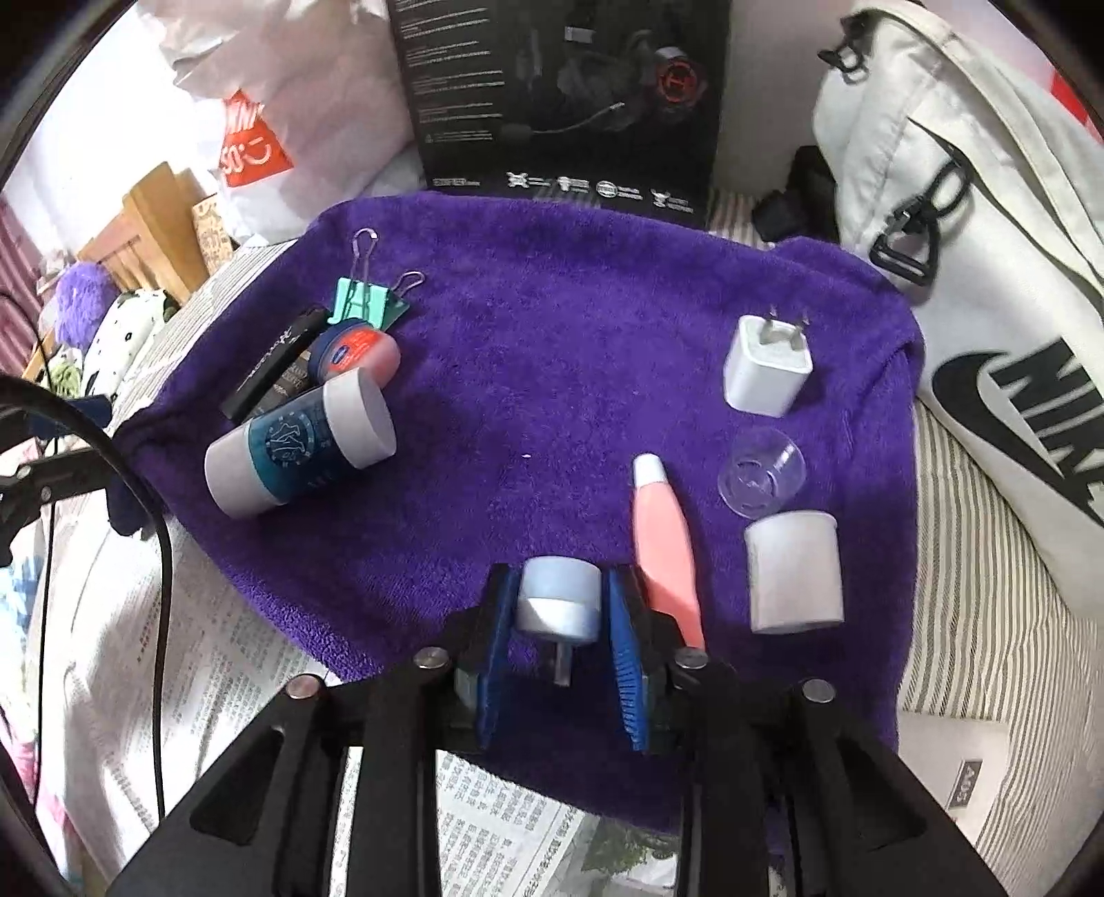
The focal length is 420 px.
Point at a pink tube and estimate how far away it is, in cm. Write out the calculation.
Position in the image: (664, 546)
Opposite edges: (635, 559), (692, 548)
Span in pixels = √((692 - 635)² + (559 - 548)²) = 58 px
Physical span ≈ 1.7 cm
Distance from the camera = focal length × physical span / span in pixels = 420 × 1.7 / 58 = 12.3 cm
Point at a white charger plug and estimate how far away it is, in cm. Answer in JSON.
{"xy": [766, 366], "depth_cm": 13.3}
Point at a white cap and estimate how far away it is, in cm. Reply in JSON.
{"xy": [794, 573], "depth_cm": 9.9}
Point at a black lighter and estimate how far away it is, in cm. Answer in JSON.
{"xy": [273, 363], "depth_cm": 17.6}
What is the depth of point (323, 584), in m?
0.131
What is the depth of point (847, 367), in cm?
14.7
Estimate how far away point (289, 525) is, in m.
0.143
